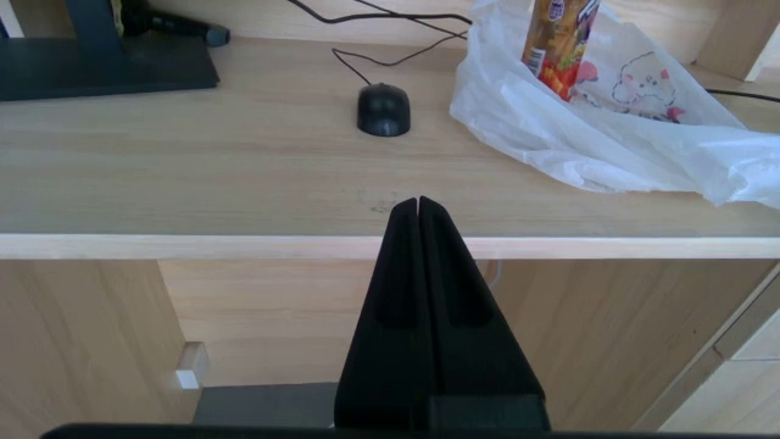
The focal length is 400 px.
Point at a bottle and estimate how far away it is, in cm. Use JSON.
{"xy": [555, 44], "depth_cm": 39.9}
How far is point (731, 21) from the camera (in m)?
0.629
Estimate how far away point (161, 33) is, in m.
0.555
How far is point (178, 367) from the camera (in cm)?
95.8
